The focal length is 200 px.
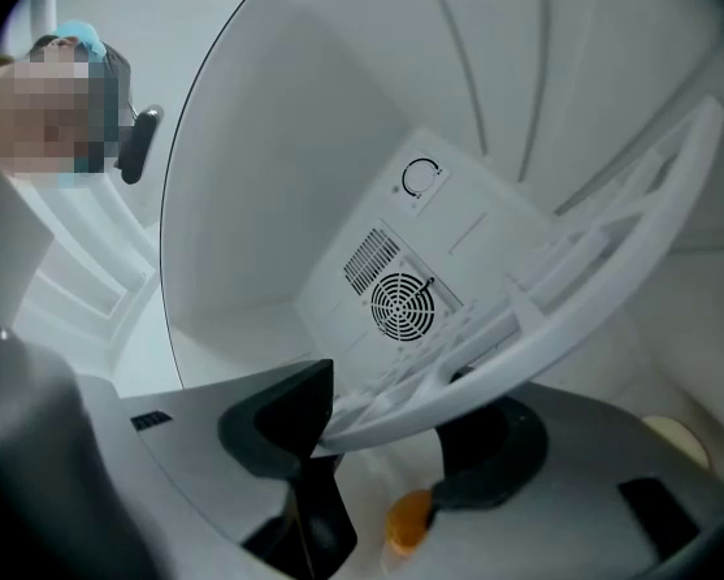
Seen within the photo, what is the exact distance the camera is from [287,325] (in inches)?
12.29

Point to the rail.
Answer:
(612,264)

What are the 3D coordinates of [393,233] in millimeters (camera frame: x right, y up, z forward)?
(35, 65, 216)

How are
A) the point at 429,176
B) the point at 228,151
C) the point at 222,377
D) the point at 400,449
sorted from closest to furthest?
the point at 228,151 → the point at 429,176 → the point at 222,377 → the point at 400,449

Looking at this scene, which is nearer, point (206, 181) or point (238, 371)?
point (206, 181)

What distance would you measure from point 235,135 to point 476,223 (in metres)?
0.214

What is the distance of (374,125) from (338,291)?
0.212 m

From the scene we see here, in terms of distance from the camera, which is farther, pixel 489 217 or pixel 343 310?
pixel 343 310

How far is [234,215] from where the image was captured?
6.14 inches

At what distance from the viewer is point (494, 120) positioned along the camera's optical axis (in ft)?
0.248

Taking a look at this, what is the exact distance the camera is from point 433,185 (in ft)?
0.585

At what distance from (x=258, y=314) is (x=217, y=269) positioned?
0.114 m

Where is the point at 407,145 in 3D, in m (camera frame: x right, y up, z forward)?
(0.050, 0.165, 0.184)

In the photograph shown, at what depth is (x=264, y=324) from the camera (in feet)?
0.949

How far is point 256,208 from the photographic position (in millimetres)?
165

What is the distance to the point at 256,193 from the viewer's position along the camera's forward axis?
152 mm

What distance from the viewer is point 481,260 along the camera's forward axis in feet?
0.540

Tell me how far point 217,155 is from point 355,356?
27.5 centimetres
